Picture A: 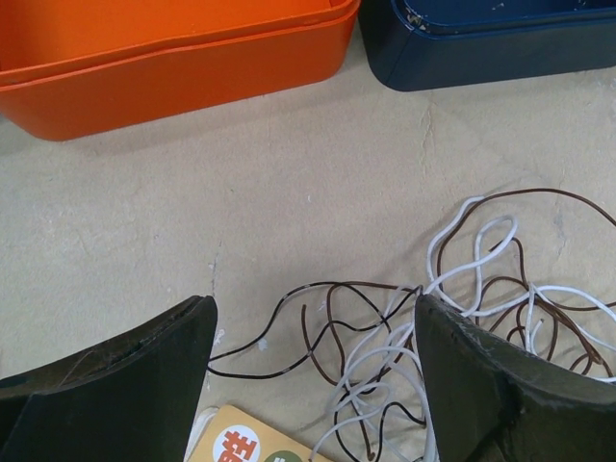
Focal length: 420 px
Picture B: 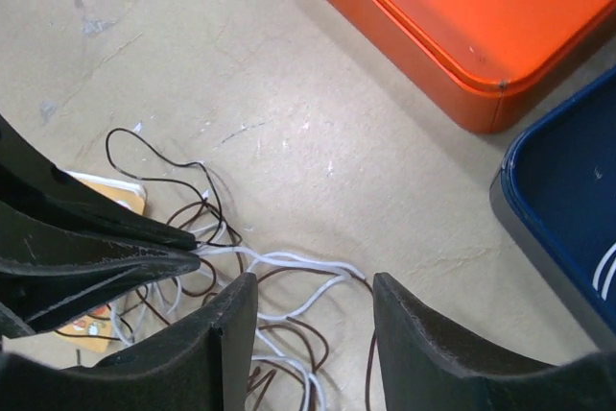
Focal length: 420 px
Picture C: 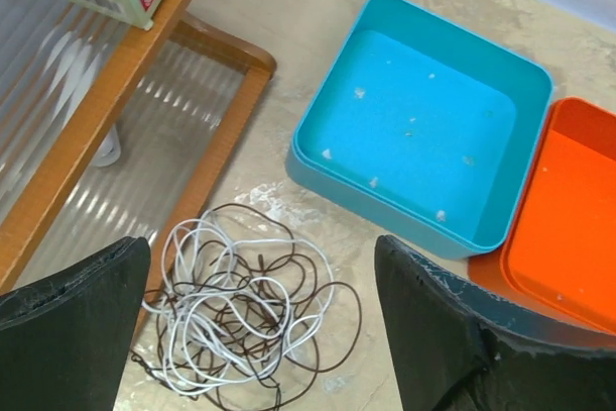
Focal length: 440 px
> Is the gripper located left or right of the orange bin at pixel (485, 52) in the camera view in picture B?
Left
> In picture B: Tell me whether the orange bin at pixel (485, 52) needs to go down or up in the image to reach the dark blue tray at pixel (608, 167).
Down
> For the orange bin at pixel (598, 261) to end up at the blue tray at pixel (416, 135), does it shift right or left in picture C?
Left
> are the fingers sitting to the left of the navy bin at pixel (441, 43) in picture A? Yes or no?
Yes
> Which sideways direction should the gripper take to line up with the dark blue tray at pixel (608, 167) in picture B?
Right
